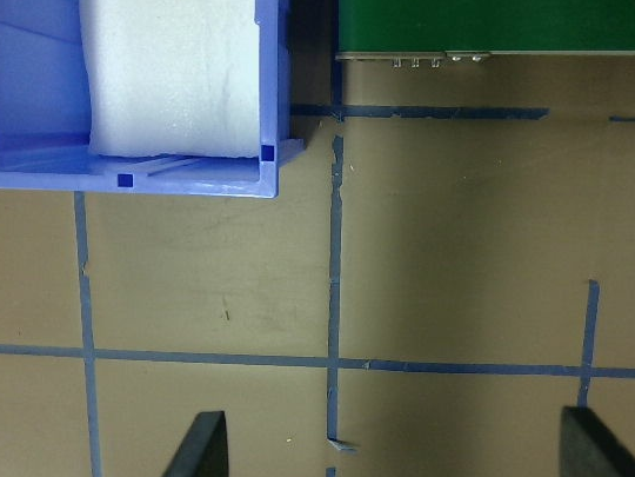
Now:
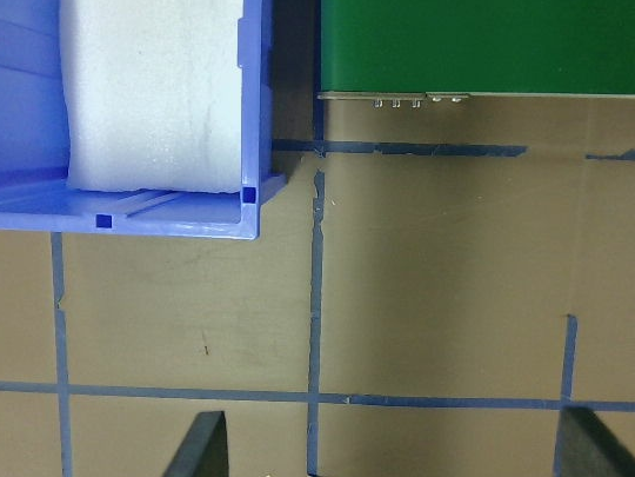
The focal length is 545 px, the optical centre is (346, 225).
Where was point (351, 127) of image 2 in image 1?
[369, 91]
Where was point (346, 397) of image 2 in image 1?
[365, 362]
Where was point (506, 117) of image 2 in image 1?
[527, 78]
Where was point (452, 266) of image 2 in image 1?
[471, 232]
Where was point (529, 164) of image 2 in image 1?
[551, 126]
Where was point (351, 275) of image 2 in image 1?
[369, 240]
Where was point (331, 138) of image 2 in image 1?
[349, 102]
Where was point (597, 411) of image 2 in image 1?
[619, 378]
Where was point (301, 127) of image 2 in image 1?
[319, 92]
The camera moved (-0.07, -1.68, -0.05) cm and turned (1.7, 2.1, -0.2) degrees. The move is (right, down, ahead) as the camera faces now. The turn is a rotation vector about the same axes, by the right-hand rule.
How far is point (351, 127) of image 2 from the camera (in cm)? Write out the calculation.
Match in image 1: (369, 91)
Lens distortion: small
With the camera's turn undone = (369, 91) rotated by (-1.7, -2.1, 0.2) degrees = (349, 108)
Disparity in y = 108 - 127 = -19 px
Pixels from centre = 108 - 225 = -117 px
Depth = (focal length * move down - pixels from centre * move ahead) / disparity = (545 * (-1.68) - (-117) * (-0.05)) / (-19) = (-915.6 - 5.85) / (-19) = -921.45 / (-19) = 48.5 cm
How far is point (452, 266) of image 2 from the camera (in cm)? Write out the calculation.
Match in image 1: (471, 232)
Lens distortion: small
With the camera's turn undone = (471, 232) rotated by (-1.7, -2.1, 0.2) degrees = (450, 248)
Disparity in y = 248 - 266 = -18 px
Pixels from centre = 248 - 225 = 23 px
Depth = (focal length * move down - pixels from centre * move ahead) / disparity = (545 * (-1.68) - 23 * (-0.05)) / (-18) = (-915.6 - (-1.15)) / (-18) = -914.45 / (-18) = 50.8 cm
